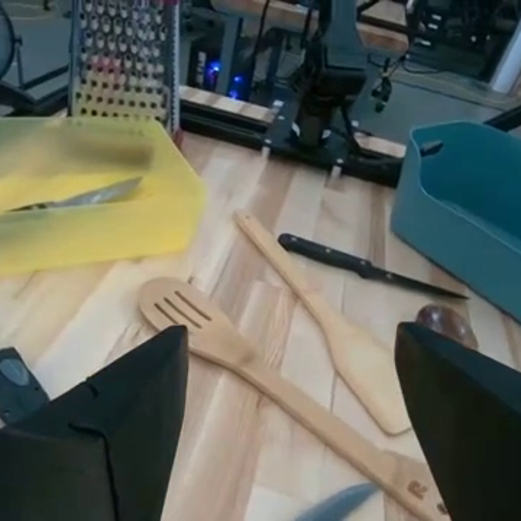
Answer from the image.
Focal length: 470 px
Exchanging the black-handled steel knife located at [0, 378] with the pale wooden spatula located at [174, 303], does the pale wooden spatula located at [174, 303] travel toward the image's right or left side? left
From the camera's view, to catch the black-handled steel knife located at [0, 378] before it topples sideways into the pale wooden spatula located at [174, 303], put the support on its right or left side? right
